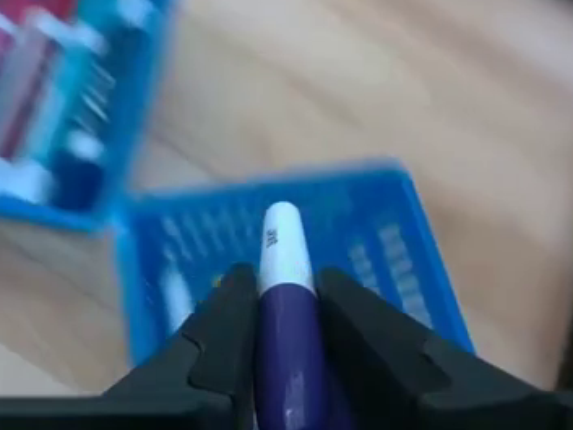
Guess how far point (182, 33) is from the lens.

27.5 cm

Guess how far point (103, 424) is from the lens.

3.5 cm

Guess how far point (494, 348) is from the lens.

26.1 cm

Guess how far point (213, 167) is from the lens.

25.3 cm

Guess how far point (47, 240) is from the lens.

22.1 cm

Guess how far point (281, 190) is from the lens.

19.4 cm

